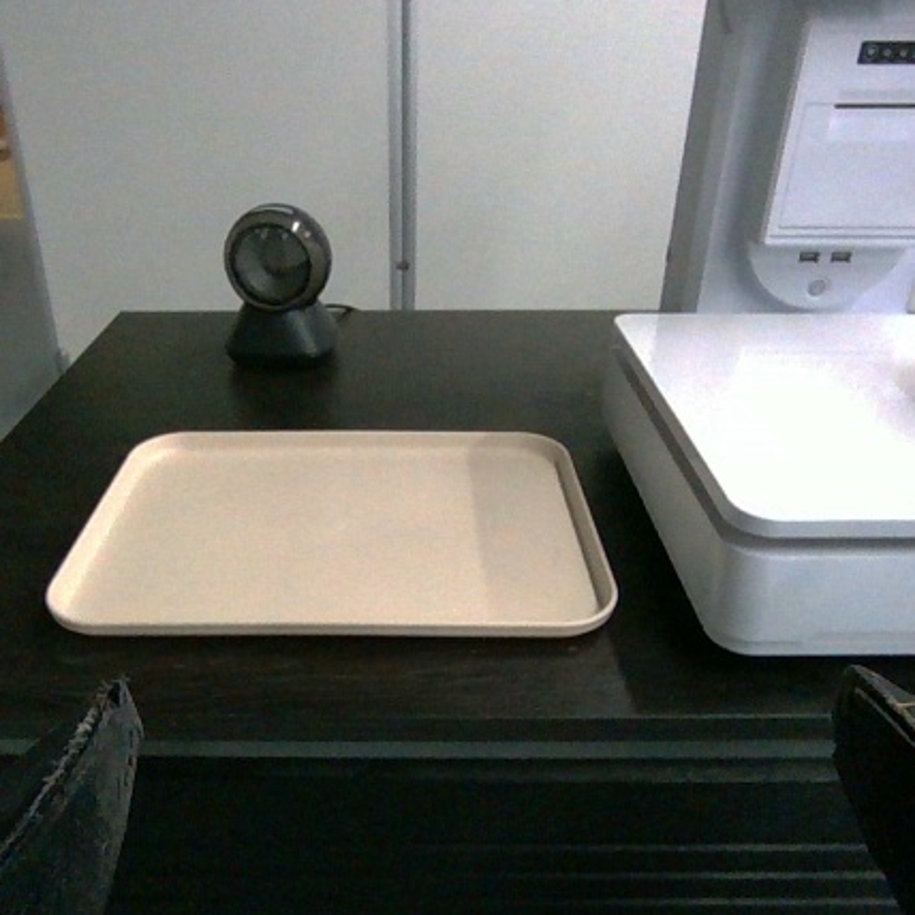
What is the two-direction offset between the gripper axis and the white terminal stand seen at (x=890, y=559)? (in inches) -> 8.2 in right / 5.4 in down
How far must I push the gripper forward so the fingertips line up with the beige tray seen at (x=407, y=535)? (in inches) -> 14.2 in
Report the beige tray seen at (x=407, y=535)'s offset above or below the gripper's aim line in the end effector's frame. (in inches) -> 8.0 in down
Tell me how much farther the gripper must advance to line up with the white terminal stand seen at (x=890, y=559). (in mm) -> 235 mm
